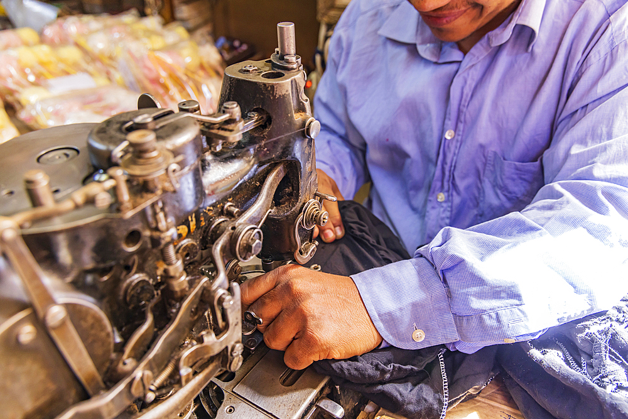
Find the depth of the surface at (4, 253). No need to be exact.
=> around 34 centimetres
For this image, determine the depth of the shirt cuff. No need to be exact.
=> around 54 centimetres
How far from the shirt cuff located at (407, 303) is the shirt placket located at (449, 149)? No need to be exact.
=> around 26 centimetres
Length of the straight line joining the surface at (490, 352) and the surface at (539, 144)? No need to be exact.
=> around 27 centimetres
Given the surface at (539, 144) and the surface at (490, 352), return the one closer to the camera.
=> the surface at (490, 352)
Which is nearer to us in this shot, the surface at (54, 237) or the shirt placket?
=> the surface at (54, 237)
